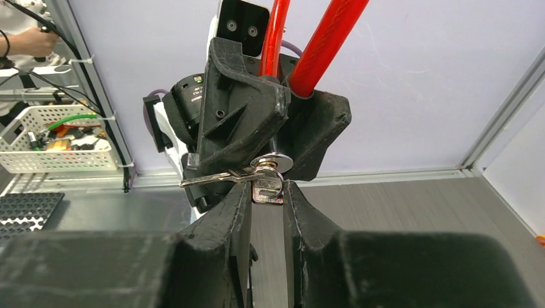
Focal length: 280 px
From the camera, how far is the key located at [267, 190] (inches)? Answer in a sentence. The key located at [267, 190] lies at roughly 5.7 in from the camera.
